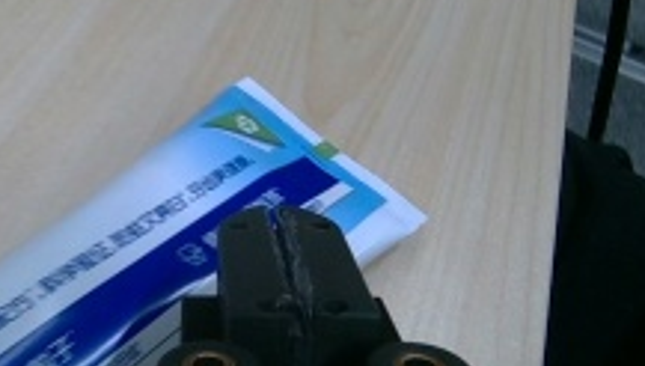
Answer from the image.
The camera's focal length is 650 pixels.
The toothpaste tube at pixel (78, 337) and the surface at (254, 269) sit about 1.9 inches from each other.
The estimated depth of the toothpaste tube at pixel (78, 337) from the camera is 4.6 inches.
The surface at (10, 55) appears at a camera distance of 6.3 inches.
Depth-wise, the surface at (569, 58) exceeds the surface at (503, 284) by 2.4 inches.
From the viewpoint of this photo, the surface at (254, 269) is 3.5 inches away.
